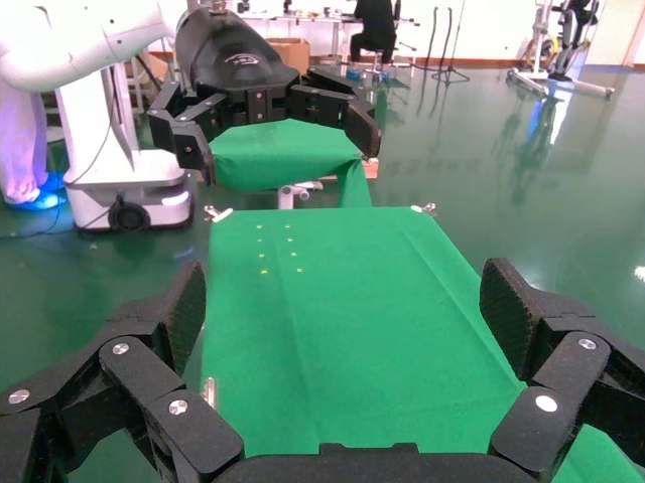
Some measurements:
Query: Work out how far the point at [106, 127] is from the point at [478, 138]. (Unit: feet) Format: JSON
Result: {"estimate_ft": 8.4}
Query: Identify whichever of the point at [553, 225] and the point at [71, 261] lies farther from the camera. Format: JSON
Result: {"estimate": "point at [553, 225]"}
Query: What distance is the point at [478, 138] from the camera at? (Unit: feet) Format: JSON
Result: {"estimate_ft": 10.8}
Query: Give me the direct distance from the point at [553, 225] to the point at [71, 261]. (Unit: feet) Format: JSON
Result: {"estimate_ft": 7.5}
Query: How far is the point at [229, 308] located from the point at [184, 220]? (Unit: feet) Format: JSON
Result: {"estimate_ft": 4.4}
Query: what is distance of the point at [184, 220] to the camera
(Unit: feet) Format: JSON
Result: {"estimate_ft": 6.7}
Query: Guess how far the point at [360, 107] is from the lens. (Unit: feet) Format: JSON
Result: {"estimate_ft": 0.9}
